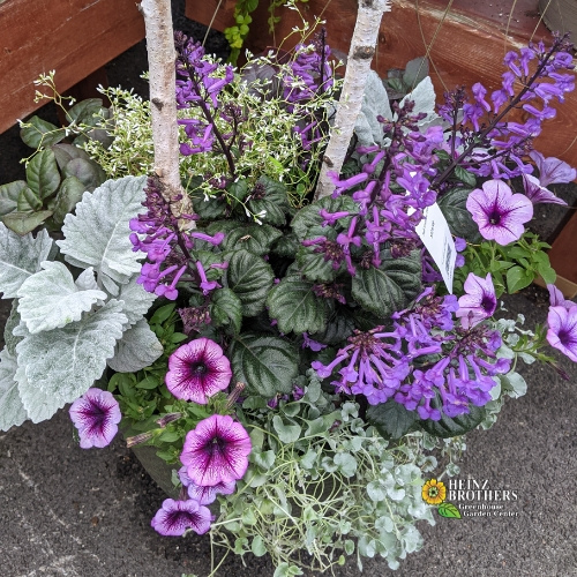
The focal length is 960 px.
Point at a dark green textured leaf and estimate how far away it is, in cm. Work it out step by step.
Location: (388, 284)
Opposite edges: (357, 301), (420, 264)
Apparent size = sqrt((420 - 357)^2 + (301 - 264)^2) = 73 px
Actual size ≈ 6.8 cm
Depth = focal length * actual size / apparent size = 960 * 6.8 / 73 = 89.4 cm
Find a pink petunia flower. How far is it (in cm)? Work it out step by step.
Location: (216, 451)
Opposite edges: (194, 482), (235, 422)
Apparent size = sqrt((235 - 194)^2 + (482 - 422)^2) = 73 px
Actual size ≈ 6.7 cm
Depth = focal length * actual size / apparent size = 960 * 6.7 / 73 = 88.1 cm
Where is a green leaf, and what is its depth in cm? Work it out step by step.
Location: (246, 235)
Opposite edges: (207, 230), (278, 238)
Apparent size = sqrt((278 - 207)^2 + (238 - 230)^2) = 71 px
Actual size ≈ 7.3 cm
Depth = focal length * actual size / apparent size = 960 * 7.3 / 71 = 98.7 cm
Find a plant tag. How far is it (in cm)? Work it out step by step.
Location: (439, 241)
Opposite edges: (427, 207), (451, 293)
Apparent size = sqrt((451 - 427)^2 + (293 - 207)^2) = 89 px
Actual size ≈ 8.6 cm
Depth = focal length * actual size / apparent size = 960 * 8.6 / 89 = 92.8 cm
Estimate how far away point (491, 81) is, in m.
1.23
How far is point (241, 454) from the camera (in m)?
0.88
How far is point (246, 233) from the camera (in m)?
0.98
